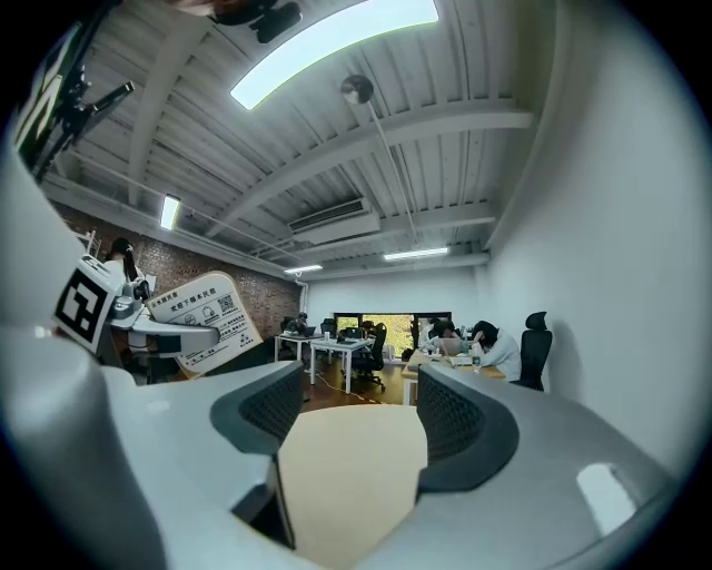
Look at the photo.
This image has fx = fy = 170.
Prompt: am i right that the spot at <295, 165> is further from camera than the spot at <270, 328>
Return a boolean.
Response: false

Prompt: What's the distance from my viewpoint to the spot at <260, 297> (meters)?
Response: ~4.2 m

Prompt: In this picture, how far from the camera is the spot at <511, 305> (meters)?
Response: ~2.0 m

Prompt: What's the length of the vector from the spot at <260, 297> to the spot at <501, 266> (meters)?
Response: ~5.5 m

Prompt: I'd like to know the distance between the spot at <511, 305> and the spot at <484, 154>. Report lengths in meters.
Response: ~2.1 m

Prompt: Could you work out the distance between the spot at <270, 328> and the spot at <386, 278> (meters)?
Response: ~3.5 m

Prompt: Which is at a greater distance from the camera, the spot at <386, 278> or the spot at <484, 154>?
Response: the spot at <386, 278>

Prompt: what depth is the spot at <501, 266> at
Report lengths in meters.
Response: ~2.3 m

